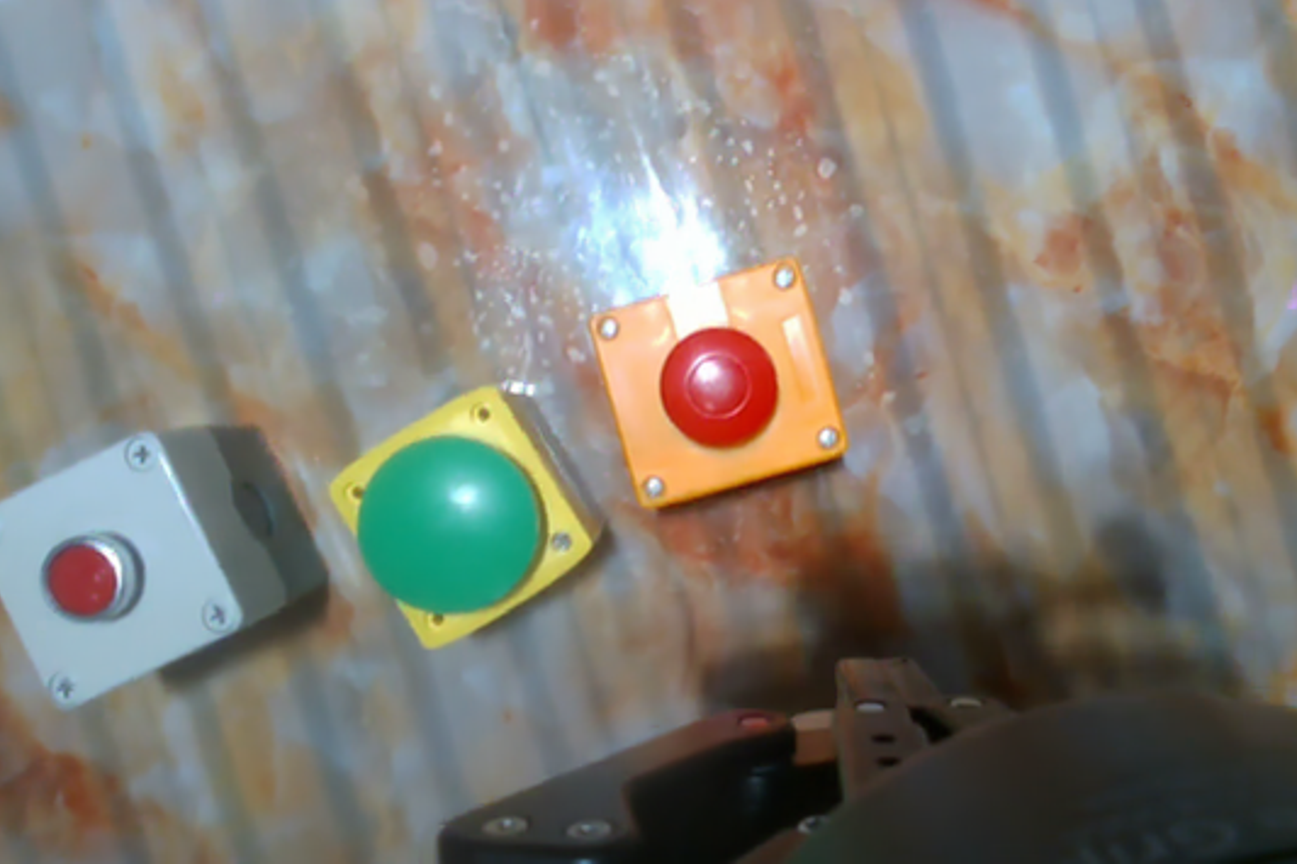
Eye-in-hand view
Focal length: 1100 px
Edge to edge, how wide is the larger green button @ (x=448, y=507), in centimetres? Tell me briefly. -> In reality, the larger green button @ (x=448, y=507) is 6.1 cm wide.
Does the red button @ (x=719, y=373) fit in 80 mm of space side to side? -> Yes.
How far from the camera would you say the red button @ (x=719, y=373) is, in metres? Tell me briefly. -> The red button @ (x=719, y=373) has a depth from the camera of 0.368 m.
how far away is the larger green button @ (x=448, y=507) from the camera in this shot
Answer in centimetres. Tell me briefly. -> The larger green button @ (x=448, y=507) sits 36.4 cm from the camera.
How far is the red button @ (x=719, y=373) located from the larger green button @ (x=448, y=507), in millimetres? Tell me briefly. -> The distance separating the red button @ (x=719, y=373) and the larger green button @ (x=448, y=507) is roughly 100 mm.
